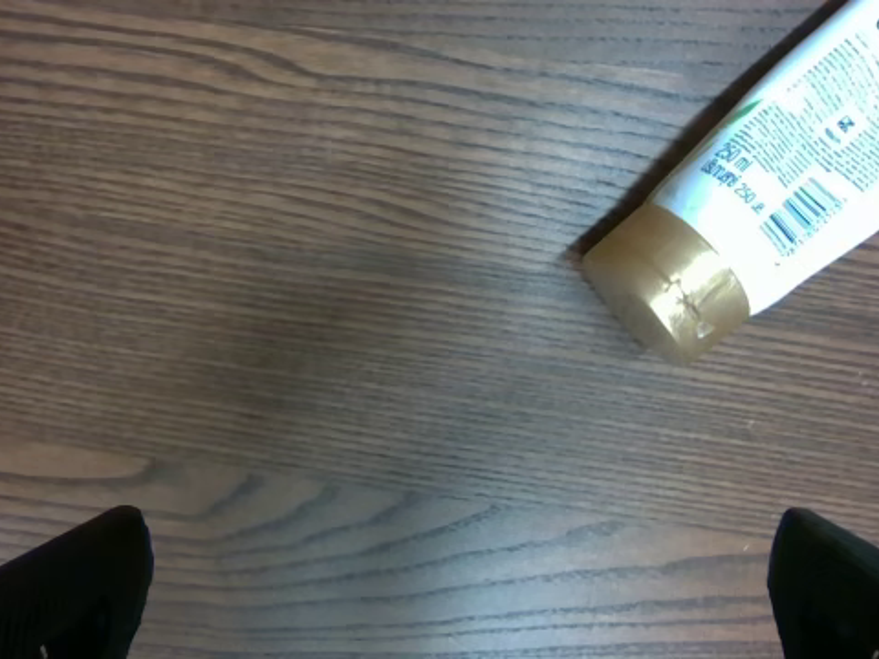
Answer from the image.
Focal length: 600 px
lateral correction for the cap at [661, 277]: right
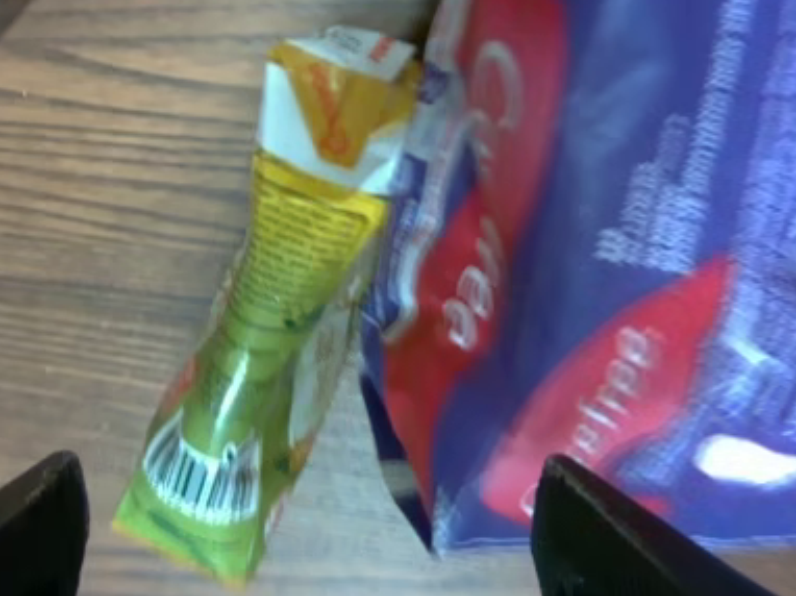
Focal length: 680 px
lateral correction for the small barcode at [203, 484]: left
